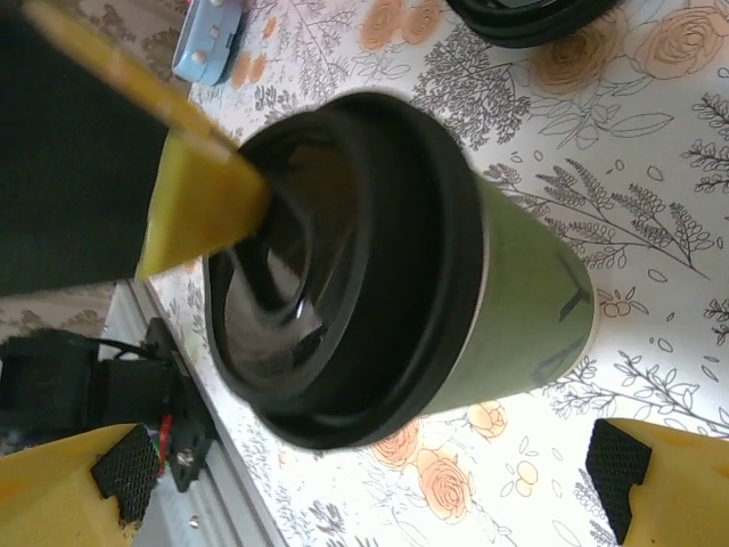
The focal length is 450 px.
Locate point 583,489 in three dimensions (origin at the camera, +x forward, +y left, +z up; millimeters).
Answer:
(158, -77, -77)

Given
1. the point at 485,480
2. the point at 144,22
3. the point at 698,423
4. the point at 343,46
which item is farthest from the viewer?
the point at 144,22

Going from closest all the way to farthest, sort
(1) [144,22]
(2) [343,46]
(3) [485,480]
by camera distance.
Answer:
(3) [485,480] < (2) [343,46] < (1) [144,22]

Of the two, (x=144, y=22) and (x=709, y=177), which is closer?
(x=709, y=177)

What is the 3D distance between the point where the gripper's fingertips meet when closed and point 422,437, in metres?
0.130

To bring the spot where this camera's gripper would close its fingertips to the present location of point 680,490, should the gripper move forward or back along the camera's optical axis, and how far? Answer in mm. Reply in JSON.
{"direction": "back", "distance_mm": 25}

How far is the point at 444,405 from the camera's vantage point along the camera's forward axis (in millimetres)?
105

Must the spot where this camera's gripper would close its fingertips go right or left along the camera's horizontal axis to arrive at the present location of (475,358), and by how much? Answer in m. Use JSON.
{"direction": "right", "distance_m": 0.021}

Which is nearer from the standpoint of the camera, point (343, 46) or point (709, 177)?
point (709, 177)

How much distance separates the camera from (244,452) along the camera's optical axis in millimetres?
327

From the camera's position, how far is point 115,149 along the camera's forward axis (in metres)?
0.084

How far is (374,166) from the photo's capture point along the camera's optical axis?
0.083 metres

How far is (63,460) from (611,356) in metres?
0.162

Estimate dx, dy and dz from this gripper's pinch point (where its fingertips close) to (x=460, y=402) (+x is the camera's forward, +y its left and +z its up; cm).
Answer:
(1.8, -2.2, 0.3)

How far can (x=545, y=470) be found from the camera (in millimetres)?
169

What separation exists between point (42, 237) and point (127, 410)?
0.355m

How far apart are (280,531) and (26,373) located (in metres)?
0.226

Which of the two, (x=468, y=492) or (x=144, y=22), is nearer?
(x=468, y=492)

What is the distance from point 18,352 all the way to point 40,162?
336mm

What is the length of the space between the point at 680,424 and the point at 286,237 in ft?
0.447

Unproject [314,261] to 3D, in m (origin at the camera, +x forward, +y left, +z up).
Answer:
(0.095, 0.011, 0.002)

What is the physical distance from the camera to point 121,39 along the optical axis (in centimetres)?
55.8

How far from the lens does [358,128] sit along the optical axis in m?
0.091

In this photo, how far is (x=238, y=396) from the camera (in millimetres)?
106

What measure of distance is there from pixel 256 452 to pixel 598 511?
9.10 inches

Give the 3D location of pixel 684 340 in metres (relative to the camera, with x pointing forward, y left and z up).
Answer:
(0.144, -0.103, -0.022)

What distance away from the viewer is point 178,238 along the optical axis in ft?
0.326
